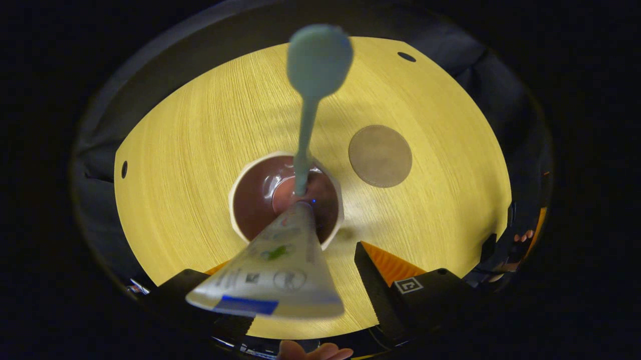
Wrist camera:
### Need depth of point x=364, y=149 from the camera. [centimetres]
around 26.8 cm

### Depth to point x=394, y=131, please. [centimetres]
around 27.2 cm

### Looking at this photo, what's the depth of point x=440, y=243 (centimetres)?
around 26.4 cm

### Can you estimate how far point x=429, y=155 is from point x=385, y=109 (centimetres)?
around 14.3 cm

